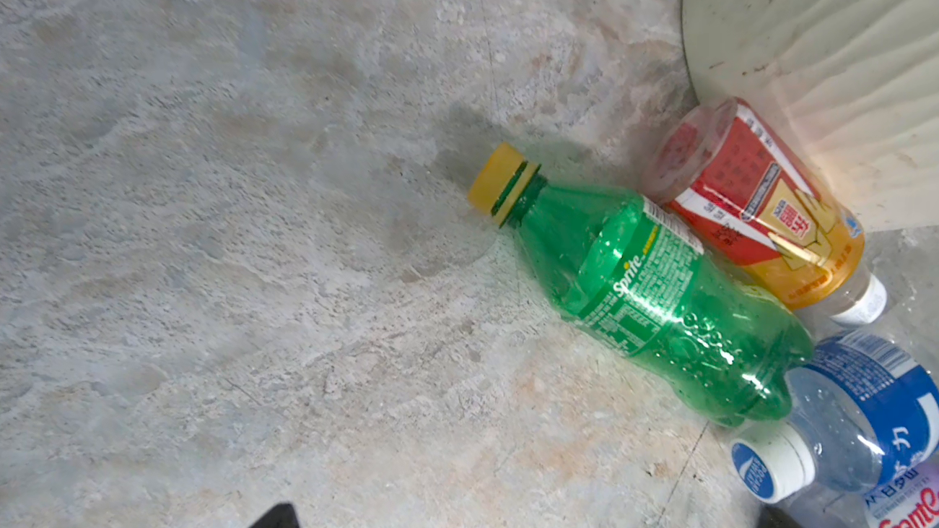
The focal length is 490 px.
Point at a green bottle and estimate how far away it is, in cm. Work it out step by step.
Position in the image: (630, 277)
Endpoints: (483, 170), (784, 384)
Size in the image = √((784 − 483)² + (384 − 170)²) = 369 px
Physical size ≈ 15.0 cm
Depth = focal length × physical size / size in the image = 490 × 15.0 / 369 = 19.9 cm
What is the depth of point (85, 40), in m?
0.198
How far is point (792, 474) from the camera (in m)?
0.216
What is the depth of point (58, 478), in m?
0.179
